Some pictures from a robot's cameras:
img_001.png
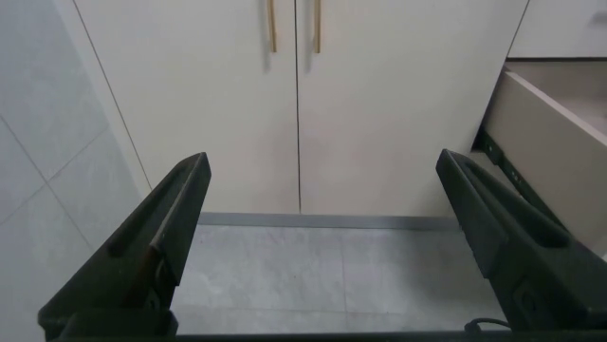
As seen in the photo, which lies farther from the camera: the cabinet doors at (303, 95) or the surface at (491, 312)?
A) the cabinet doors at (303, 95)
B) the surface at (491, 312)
B
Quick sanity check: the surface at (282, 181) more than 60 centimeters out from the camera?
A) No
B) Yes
B
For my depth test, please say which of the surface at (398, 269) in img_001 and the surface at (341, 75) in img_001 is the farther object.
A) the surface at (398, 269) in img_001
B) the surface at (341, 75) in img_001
A
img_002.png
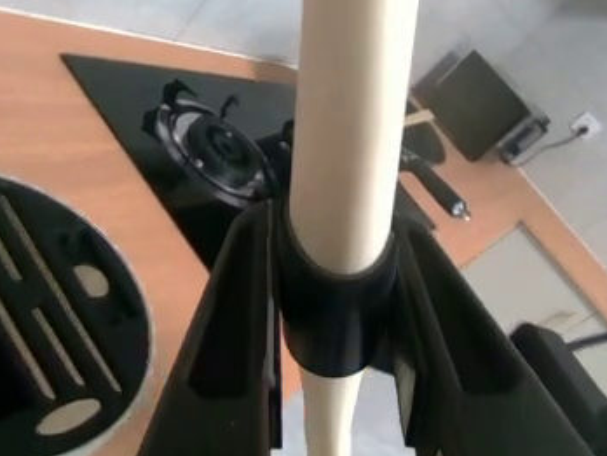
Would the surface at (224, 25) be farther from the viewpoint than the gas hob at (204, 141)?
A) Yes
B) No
A
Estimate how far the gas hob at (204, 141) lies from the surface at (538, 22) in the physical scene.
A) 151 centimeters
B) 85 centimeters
A
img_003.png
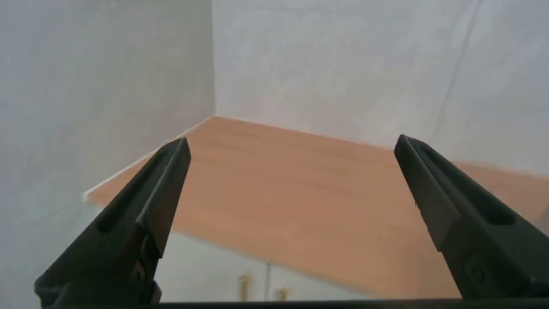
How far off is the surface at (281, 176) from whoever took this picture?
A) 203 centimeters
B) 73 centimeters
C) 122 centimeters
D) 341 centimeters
B
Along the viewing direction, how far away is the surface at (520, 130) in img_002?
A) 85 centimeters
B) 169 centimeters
B
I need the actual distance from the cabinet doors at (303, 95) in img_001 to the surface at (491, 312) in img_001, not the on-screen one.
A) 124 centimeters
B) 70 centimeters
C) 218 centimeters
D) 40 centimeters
B
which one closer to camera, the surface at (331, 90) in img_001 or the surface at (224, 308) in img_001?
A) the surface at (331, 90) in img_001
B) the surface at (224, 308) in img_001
A
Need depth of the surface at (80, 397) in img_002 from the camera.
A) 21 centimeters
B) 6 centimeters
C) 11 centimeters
A
